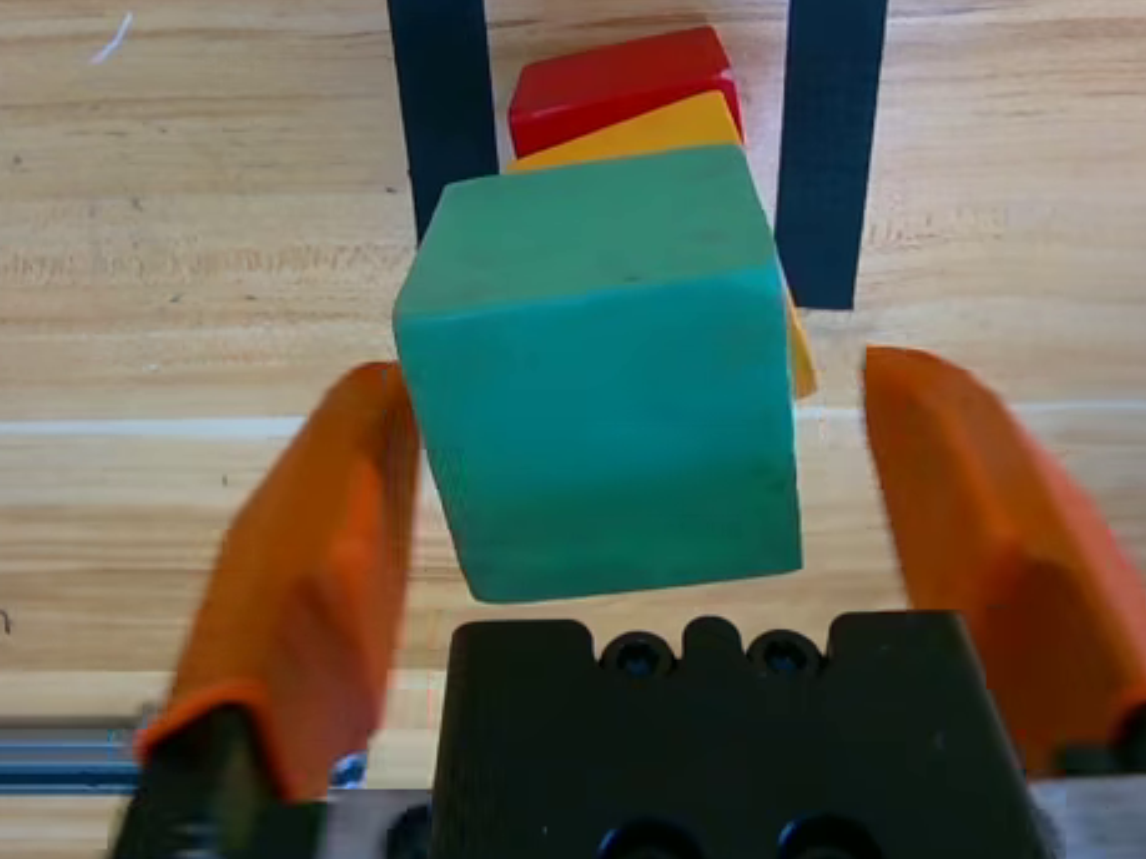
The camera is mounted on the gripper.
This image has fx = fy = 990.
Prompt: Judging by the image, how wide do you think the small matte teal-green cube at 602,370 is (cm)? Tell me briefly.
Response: For the small matte teal-green cube at 602,370, the width is 4.2 centimetres.

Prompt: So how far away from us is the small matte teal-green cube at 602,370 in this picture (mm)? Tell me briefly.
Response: The camera sees the small matte teal-green cube at 602,370 at a depth of 109 millimetres.

